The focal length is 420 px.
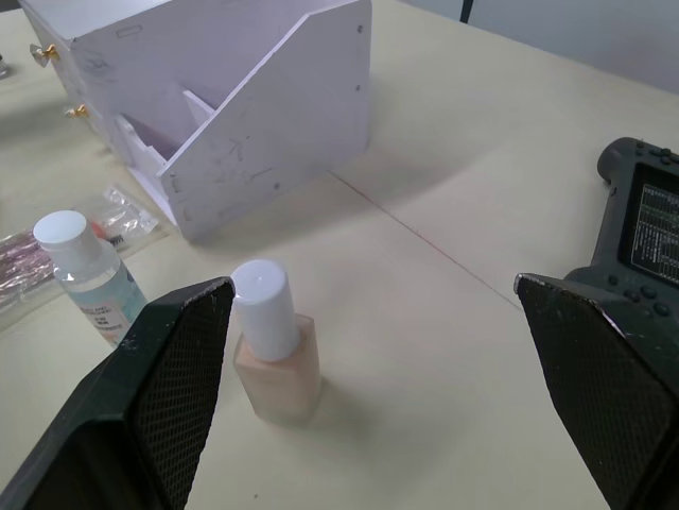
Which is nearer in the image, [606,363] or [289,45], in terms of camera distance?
[606,363]

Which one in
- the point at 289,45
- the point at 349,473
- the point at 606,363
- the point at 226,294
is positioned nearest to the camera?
the point at 606,363

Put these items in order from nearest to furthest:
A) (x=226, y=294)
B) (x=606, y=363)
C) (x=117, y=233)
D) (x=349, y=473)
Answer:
(x=606, y=363), (x=226, y=294), (x=349, y=473), (x=117, y=233)

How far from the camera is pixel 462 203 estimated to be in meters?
0.35

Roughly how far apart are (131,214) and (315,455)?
251 mm

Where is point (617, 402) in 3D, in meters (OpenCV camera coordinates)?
(0.044, 0.024, 0.065)

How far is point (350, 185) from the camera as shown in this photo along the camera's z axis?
375 millimetres

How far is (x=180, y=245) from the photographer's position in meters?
0.32

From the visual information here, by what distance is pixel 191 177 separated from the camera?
29.4 cm

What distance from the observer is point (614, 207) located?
0.28 m

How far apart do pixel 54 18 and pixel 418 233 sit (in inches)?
12.90

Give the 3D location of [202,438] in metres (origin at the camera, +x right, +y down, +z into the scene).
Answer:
(-0.026, 0.035, 0.078)

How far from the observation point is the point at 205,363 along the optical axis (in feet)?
0.26

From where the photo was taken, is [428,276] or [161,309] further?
[428,276]

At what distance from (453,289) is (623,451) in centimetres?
23.0

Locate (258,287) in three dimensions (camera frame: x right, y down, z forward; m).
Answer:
(-0.031, 0.014, 0.160)

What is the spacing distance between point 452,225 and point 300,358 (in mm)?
197

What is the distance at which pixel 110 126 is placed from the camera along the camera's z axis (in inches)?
13.53

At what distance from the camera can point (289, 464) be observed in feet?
0.70

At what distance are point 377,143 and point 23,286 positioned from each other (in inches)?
12.55

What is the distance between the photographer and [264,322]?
0.541 feet

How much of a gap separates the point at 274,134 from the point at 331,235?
8.9cm

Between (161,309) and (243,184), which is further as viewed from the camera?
(243,184)
